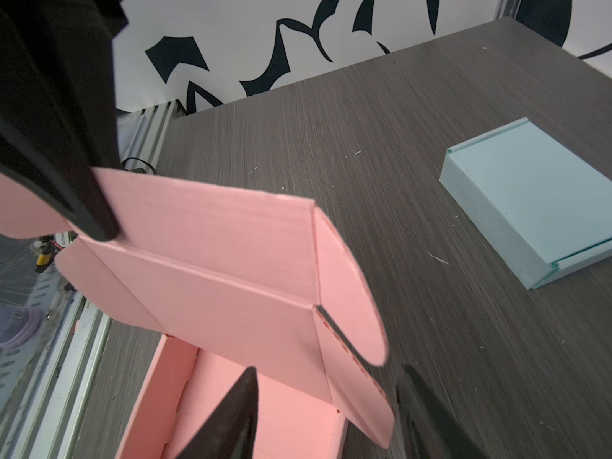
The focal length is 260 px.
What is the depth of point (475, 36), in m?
0.488
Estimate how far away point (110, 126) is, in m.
0.106
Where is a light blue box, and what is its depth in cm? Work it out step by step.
Pixel: (554, 215)
Edges: (496, 129), (600, 259)
Apparent size = √((600 − 496)² + (259 − 129)²) = 166 px
Actual size ≈ 15.5 cm
Distance = focal length × actual size ÷ apparent size = 260 × 15.5 ÷ 166 = 24.3 cm
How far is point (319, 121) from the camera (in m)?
0.435
